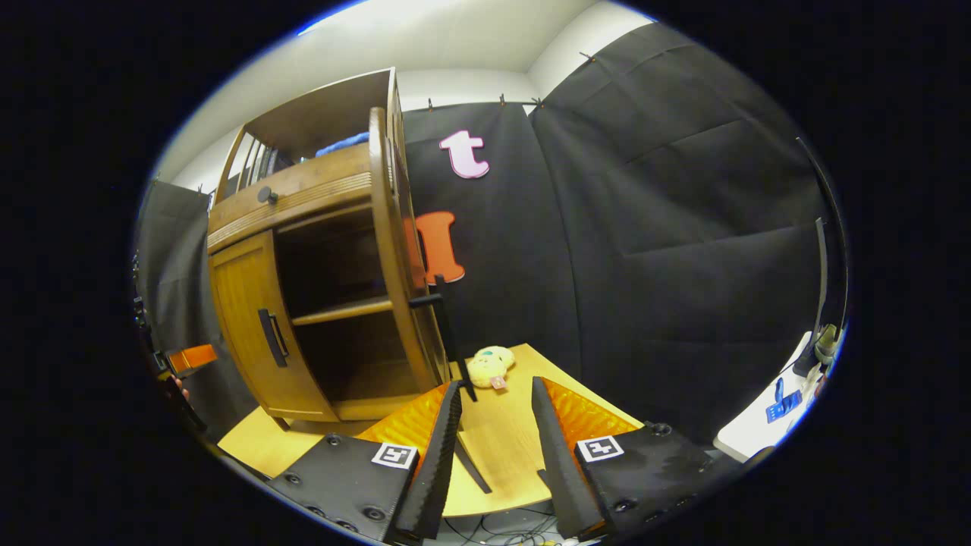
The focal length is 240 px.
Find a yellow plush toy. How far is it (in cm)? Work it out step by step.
Pixel: (489, 365)
Edge pixels: (465, 364), (511, 369)
Size in pixels = √((511 − 465)² + (369 − 364)²) = 46 px
Physical size ≈ 14.7 cm
Depth = focal length × physical size ÷ size in pixels = 240 × 14.7 ÷ 46 = 76.7 cm
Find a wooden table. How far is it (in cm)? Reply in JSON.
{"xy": [501, 447], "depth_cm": 39.7}
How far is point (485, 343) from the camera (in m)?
1.033
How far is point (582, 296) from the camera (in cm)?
100.7
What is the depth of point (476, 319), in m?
1.023
